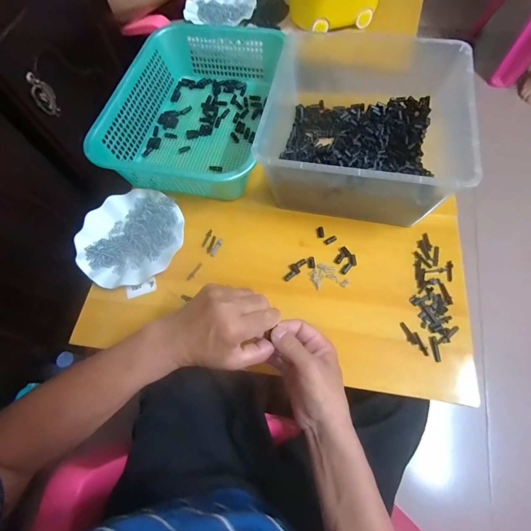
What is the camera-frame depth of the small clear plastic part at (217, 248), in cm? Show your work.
Edges: (221, 238), (211, 256)
True size parallel to the image plane ≈ 3.5 cm
Apparent size = √((221 - 211)² + (256 - 238)²) = 21 px
Focal length ≈ 300 px
Distance = focal length × true size / apparent size = 300 × 3.5 / 21 = 50.0 cm
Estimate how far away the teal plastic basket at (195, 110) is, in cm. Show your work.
Edges: (200, 25), (161, 191)
True size parallel to the image plane ≈ 33.5 cm
Apparent size = √((200 - 161)² + (191 - 25)²) = 171 px
Distance = focal length × true size / apparent size = 300 × 33.5 / 171 = 58.8 cm
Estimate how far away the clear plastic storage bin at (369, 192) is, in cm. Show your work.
Edges: (251, 146), (479, 146)
True size parallel to the image plane ≈ 38.9 cm
Apparent size = 479 - 251 = 228 px
Distance = focal length × true size / apparent size = 300 × 38.9 / 228 = 51.2 cm
